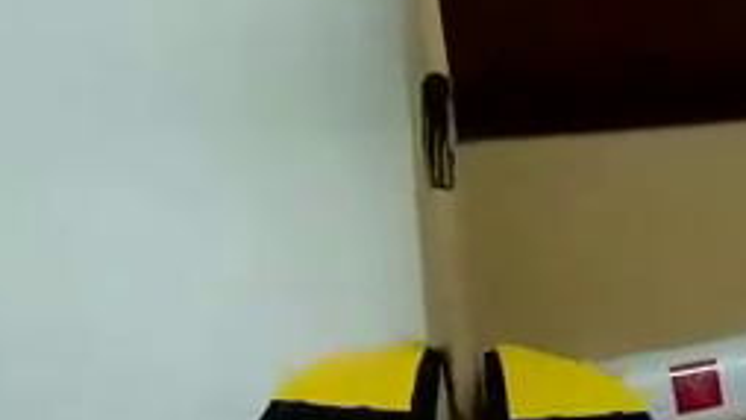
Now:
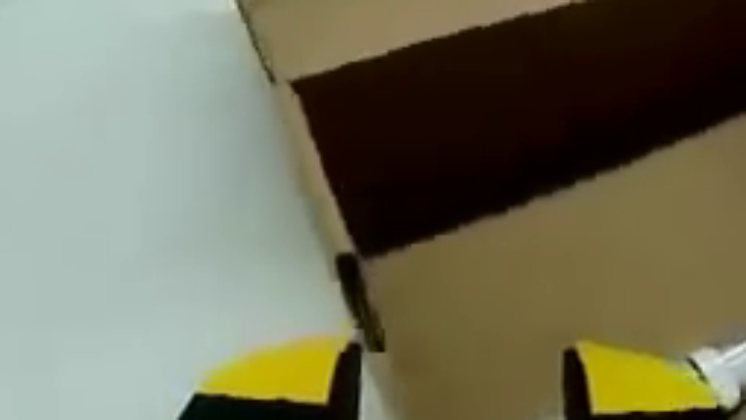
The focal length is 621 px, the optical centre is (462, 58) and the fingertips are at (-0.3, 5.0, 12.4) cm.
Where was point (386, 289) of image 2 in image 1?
[471, 175]
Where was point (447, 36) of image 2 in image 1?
out of view
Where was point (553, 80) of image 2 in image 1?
out of view
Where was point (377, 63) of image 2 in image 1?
out of view
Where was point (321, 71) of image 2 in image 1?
out of view
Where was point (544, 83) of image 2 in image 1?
out of view
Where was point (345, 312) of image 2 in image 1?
[421, 154]
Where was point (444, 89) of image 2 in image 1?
out of view
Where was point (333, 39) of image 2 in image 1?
out of view
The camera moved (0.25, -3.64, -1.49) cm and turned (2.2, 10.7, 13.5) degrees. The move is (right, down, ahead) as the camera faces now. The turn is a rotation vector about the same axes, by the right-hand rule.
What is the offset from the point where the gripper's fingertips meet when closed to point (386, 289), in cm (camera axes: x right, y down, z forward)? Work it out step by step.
Same point in image 1: (471, 175)
Lens distortion: too large to triangulate
Depth ~ 23.0 cm
Right of the camera ~ -3.0 cm
Down from the camera ~ 9.0 cm
From the fingertips = (right, down, depth) - fingertips = (-3.0, 9.0, 23.0) - (-0.3, 5.0, 12.4) = (-2.7, 4.0, 10.6) cm
Between the fingers? no
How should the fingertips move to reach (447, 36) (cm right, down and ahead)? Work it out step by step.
Same point in image 1: out of view, so can't triangulate
Depth ~ 20.5 cm
Right of the camera = (x - centre x) * depth / focal length = (447 - 462) * 20.5 / 621 = -0.5 cm
Down from the camera = (y - centre y) * depth / focal length = (36 - 58) * 20.5 / 621 = -0.7 cm
From the fingertips = (right, down, depth) - fingertips = (-0.5, -0.7, 20.5) - (-0.3, 5.0, 12.4) = (-0.2, -5.7, 8.1) cm
Between the fingers? no
